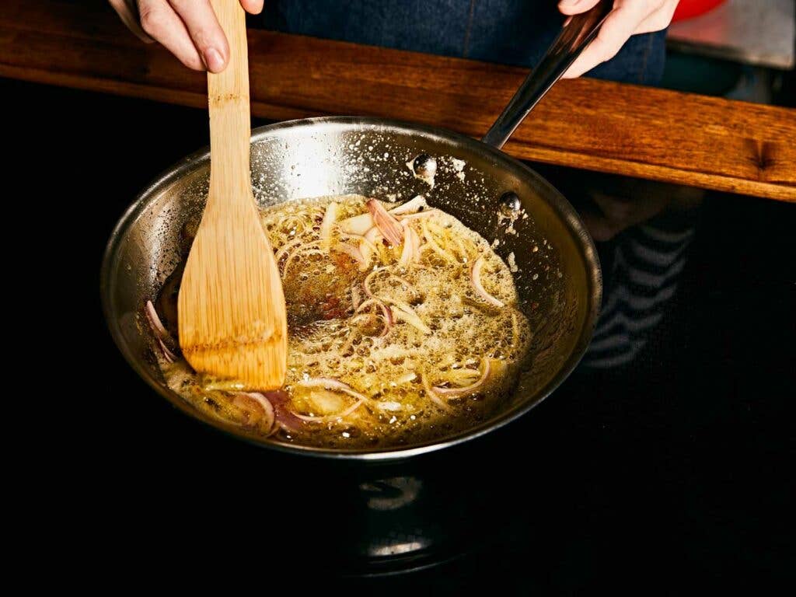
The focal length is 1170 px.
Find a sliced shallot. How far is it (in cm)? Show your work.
Position in the image: (331, 386)
Edge pixels: (296, 382), (369, 399)
Size in the image = √((369 - 296)² + (399 - 382)²) = 75 px
True size ≈ 4.1 cm
Distance = focal length · true size / size in the image = 1170 · 4.1 / 75 = 64.0 cm
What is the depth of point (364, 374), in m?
0.650
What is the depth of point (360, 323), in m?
0.674
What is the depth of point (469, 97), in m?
0.820
